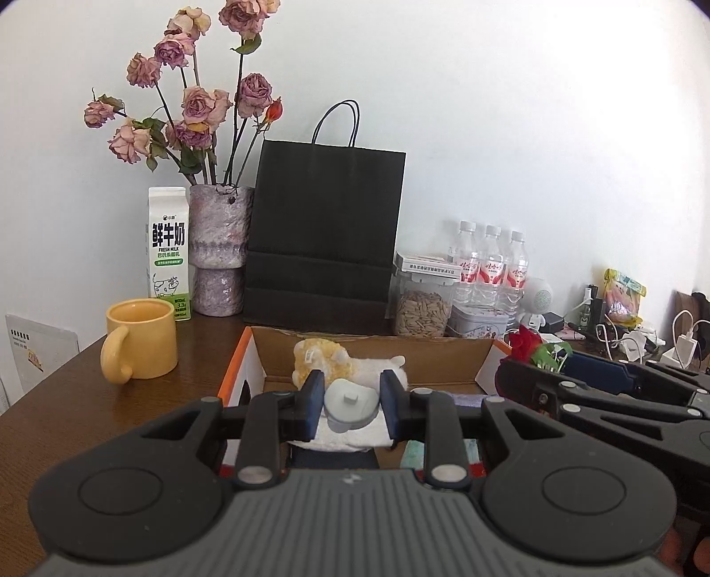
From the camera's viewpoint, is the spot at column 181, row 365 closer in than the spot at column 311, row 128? yes
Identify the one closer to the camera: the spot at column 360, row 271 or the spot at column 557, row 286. spot at column 360, row 271
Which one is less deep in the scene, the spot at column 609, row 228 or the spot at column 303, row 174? spot at column 303, row 174
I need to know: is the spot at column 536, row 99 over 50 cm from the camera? yes
